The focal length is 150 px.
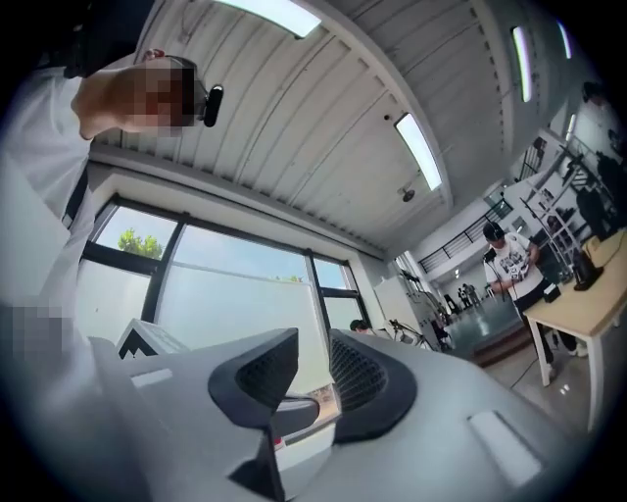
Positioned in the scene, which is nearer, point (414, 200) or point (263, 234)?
point (263, 234)

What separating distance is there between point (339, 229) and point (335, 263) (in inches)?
24.14

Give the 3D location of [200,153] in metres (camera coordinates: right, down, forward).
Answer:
(-1.113, -1.027, 1.099)

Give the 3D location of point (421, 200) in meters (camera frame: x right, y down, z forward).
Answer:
(1.939, -0.984, 2.188)

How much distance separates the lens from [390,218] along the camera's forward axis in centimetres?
245.4

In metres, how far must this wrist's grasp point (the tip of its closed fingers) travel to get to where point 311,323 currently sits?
1.73

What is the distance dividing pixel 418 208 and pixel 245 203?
2.85 m

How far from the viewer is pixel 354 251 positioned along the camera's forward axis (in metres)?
2.64

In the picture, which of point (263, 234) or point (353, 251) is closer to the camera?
point (263, 234)

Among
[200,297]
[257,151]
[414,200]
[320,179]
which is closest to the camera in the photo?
[200,297]

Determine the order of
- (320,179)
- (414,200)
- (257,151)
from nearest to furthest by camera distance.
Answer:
(257,151) < (320,179) < (414,200)

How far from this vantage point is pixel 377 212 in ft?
7.50

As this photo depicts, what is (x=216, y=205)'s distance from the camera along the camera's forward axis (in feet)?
4.38

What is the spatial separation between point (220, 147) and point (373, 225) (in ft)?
8.18

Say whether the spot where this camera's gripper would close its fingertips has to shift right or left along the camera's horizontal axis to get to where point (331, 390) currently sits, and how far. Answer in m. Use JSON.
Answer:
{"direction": "right", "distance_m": 0.222}

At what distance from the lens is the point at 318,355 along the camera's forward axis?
4.856 ft

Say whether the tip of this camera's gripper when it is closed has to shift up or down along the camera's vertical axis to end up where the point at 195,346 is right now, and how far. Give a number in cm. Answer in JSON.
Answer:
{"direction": "down", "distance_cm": 63.4}

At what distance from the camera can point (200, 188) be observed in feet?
4.04

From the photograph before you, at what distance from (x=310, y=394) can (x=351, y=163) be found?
2.53 meters

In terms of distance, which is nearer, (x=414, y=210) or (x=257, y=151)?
(x=257, y=151)

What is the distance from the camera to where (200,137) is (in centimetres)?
98.0

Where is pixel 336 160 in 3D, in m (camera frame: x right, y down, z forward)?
(0.277, -1.082, 1.496)

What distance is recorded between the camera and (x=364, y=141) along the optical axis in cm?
134.1

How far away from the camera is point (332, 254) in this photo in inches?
99.82

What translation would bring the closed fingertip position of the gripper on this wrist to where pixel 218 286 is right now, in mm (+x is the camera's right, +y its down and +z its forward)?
(-860, 232, 1137)

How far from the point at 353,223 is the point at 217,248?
2003 mm

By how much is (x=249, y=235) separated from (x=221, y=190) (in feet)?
2.04
